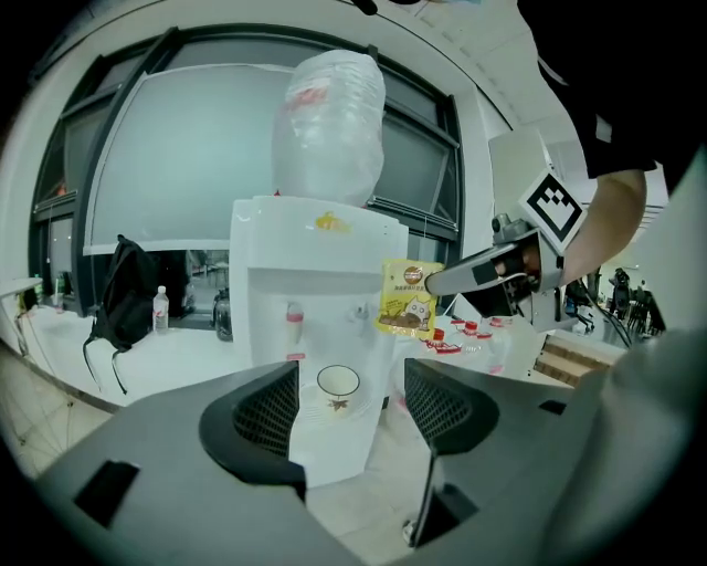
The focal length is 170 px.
what's the real distance the surface at (x=464, y=306) to the surface at (x=262, y=202)
(A) 242.6 inches
(B) 119.5 inches
(C) 492.2 inches
(D) 58.9 inches
(D) 58.9 inches
what's the real distance the surface at (x=393, y=198) to the surface at (x=488, y=341)
(A) 20.2 inches
(B) 42.8 inches
(C) 192.3 inches
(D) 90.7 inches
(B) 42.8 inches
what's the real distance the surface at (x=376, y=381) to the surface at (x=274, y=359)
(A) 24.4 inches
(B) 15.2 inches
(C) 9.4 inches
(D) 5.9 inches
(C) 9.4 inches
